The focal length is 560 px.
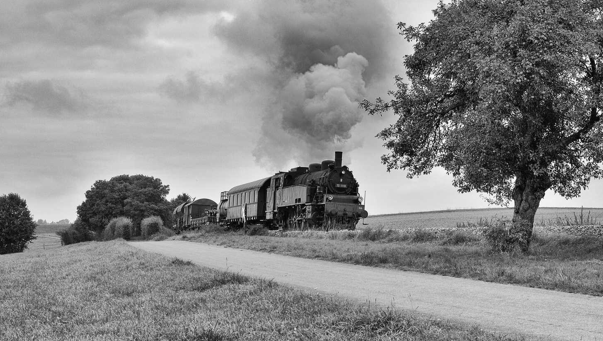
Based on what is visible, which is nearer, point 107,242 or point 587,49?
point 587,49

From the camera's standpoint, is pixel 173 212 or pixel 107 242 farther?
pixel 173 212

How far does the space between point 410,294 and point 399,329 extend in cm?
394

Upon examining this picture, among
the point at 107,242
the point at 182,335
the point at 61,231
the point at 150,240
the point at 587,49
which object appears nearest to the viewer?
the point at 182,335

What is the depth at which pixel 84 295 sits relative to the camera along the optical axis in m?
11.5

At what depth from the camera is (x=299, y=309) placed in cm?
838

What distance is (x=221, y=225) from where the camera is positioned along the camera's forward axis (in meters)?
49.9

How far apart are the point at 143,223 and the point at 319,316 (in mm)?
55106

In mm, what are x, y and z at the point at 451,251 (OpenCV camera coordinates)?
(5232, 2833, 19479)

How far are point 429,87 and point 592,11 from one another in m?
6.01

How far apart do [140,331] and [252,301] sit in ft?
7.34

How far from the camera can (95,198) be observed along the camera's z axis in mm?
79614

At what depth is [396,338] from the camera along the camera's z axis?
6.43 m

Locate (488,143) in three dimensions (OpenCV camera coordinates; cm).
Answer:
(595, -85, 1767)

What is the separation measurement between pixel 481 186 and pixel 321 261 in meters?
6.29

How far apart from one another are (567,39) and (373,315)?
13650 mm

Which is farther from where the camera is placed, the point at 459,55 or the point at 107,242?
the point at 107,242

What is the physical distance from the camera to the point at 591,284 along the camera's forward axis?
10.9 meters

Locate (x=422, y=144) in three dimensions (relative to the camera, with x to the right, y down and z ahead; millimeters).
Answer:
(4653, -1006, 21464)

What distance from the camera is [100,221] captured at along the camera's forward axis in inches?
3067

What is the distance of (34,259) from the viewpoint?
2614 centimetres

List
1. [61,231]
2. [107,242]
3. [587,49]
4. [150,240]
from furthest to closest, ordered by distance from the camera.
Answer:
[61,231], [150,240], [107,242], [587,49]

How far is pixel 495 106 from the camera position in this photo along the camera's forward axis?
17.2 meters
